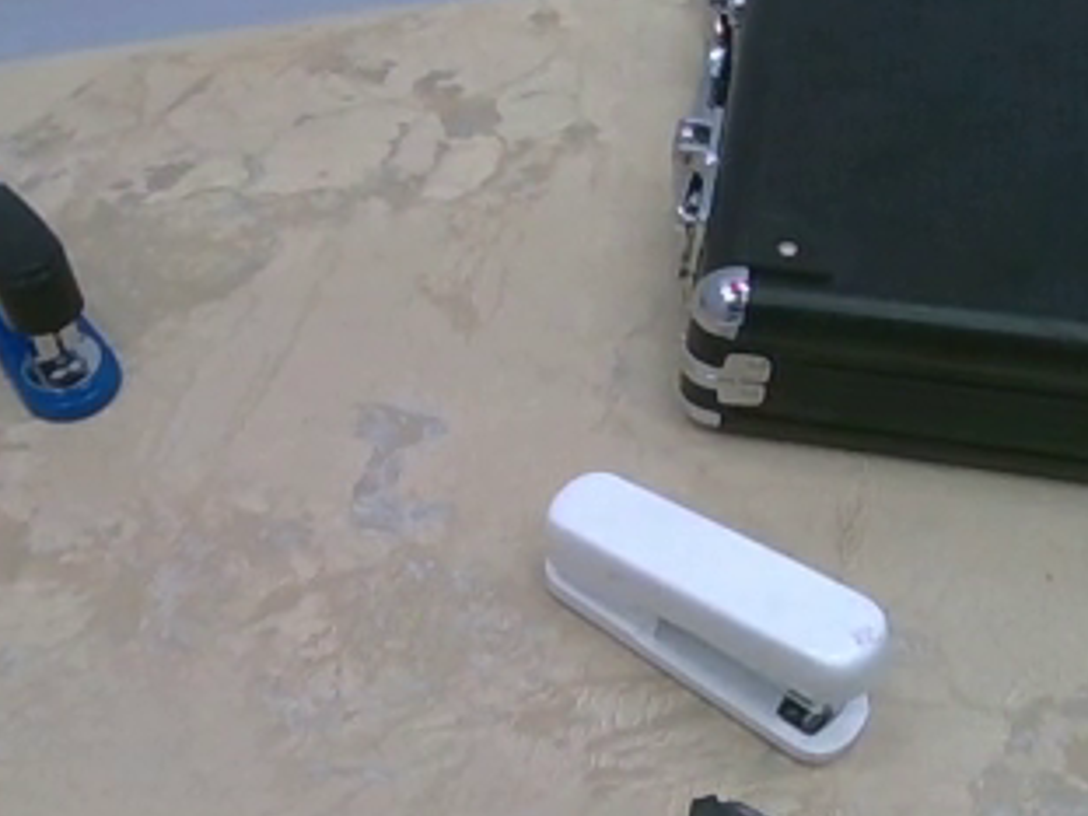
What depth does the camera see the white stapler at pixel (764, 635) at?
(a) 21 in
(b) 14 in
(b)
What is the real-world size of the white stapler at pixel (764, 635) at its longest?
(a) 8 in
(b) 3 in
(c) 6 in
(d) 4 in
(d)
